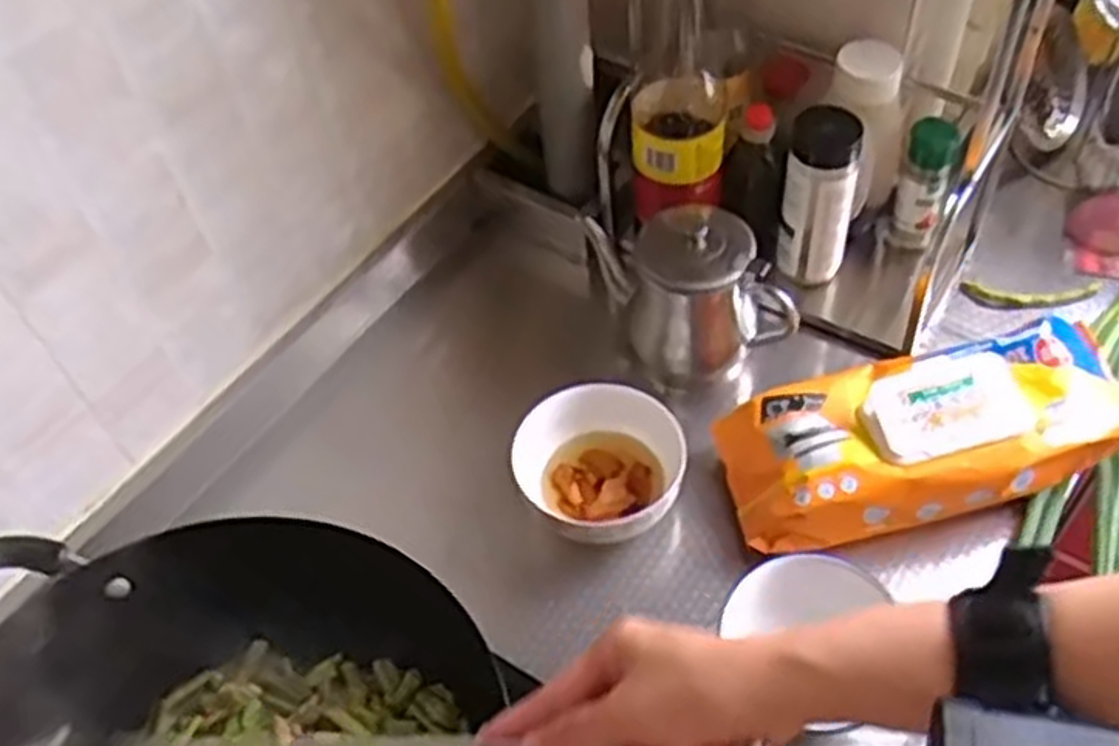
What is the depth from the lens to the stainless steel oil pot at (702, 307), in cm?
85.2
